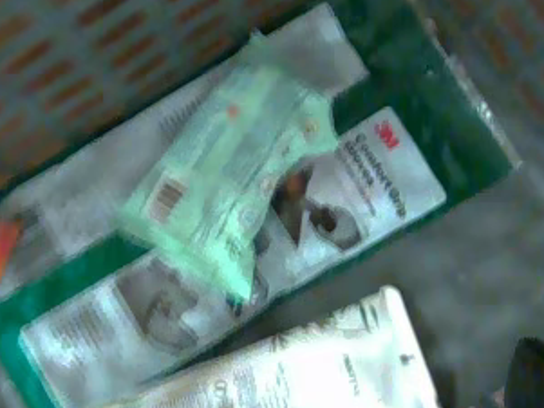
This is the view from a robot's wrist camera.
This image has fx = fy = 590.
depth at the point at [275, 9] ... 12.4 inches
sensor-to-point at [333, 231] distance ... 12.9 inches
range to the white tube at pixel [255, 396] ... 12.0 inches
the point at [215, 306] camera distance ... 12.7 inches
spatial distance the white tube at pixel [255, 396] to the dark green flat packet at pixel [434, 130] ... 6.8 inches
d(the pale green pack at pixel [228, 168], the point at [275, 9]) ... 3.7 inches
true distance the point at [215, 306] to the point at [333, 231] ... 3.0 inches
